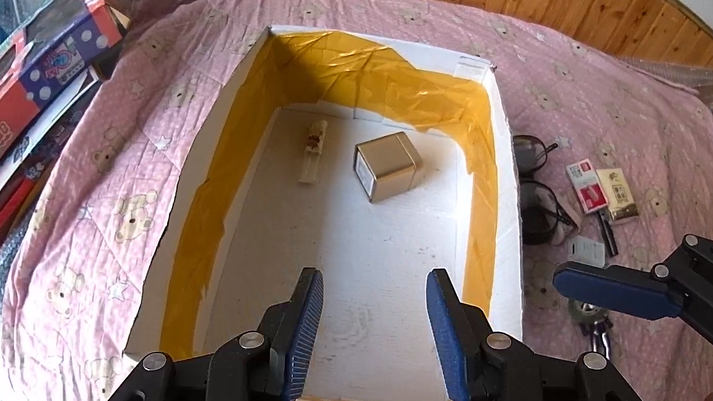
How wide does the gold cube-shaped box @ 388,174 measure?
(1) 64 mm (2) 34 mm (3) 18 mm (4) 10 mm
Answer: (1)
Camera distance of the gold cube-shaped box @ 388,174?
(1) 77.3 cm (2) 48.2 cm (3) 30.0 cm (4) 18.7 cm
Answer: (3)
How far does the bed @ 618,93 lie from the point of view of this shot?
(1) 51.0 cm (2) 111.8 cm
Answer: (1)
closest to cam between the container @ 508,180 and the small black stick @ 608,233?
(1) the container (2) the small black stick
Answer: (1)
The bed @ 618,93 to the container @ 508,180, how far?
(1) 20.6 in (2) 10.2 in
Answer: (1)
